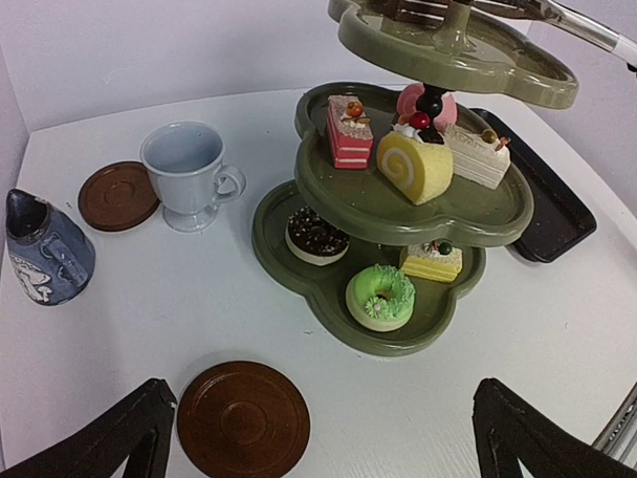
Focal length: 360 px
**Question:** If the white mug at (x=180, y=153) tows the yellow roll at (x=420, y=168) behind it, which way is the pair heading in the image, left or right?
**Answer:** Left.

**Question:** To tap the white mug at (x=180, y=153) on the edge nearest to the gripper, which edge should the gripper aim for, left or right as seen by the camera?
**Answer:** Right.

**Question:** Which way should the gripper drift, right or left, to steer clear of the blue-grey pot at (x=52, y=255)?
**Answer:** Right.

